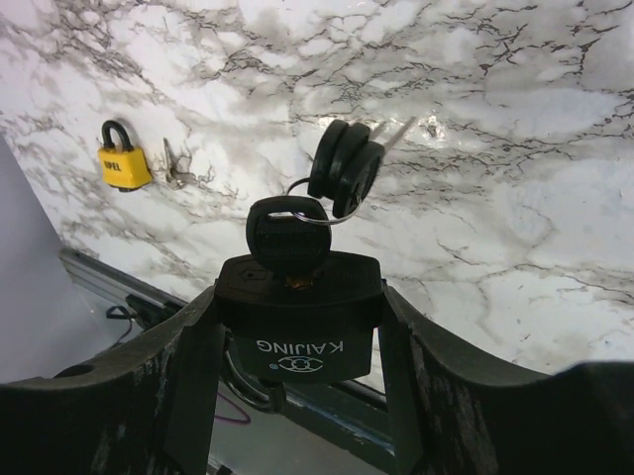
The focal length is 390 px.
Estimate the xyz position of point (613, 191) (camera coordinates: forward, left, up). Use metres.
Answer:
(0.193, -0.147, 0.024)

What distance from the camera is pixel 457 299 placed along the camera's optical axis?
28.0 centimetres

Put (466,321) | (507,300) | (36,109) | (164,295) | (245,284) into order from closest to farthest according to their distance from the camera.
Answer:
(245,284) < (507,300) < (466,321) < (36,109) < (164,295)

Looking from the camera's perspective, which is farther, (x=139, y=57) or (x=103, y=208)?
(x=103, y=208)

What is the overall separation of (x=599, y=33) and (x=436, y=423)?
0.600 feet

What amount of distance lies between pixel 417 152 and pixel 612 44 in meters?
0.102

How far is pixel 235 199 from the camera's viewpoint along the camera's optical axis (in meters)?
0.351

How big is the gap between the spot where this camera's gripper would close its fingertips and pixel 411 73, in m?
0.140

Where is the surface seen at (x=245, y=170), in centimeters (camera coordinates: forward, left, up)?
(32.5, 6.2, 5.8)

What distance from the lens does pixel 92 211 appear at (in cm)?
52.7

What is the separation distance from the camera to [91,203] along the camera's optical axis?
51.5cm

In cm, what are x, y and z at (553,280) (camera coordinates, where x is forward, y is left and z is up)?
(23.4, -14.2, -2.5)

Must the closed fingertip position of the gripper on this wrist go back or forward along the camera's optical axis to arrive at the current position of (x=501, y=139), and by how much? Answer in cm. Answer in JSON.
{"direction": "forward", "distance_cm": 5.8}

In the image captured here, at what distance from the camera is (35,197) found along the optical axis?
24.86 inches

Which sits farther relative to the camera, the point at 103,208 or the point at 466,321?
the point at 103,208

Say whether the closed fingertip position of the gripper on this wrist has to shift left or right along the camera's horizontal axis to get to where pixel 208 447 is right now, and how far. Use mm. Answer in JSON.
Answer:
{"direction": "left", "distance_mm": 26}

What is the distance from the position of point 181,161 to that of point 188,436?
311 mm

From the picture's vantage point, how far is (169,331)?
97 mm

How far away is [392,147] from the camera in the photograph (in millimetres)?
243

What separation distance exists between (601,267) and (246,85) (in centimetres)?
25.3

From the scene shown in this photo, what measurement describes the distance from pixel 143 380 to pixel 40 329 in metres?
0.809

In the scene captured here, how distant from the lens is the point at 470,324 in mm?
287

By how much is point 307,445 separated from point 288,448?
0.205 feet

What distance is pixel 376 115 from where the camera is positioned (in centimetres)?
23.7

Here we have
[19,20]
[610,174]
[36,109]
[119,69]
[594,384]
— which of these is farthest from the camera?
[36,109]

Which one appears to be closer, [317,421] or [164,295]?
[317,421]

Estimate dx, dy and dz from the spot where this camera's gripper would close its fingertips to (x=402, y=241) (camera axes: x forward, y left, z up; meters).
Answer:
(0.130, -0.066, 0.018)
